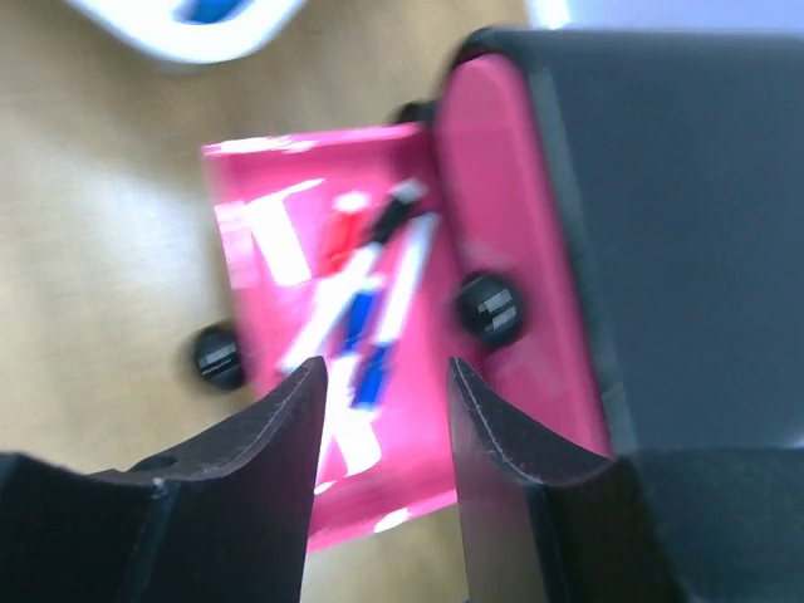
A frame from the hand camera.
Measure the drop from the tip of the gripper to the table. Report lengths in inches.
6.3 in
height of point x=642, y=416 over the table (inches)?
7.3 in
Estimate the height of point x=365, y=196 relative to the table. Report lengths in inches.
3.1 in
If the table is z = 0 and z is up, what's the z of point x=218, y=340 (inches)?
3.5 in
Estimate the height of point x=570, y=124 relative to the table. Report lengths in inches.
7.2 in
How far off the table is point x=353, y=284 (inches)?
3.3 in
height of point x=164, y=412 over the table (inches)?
0.0 in
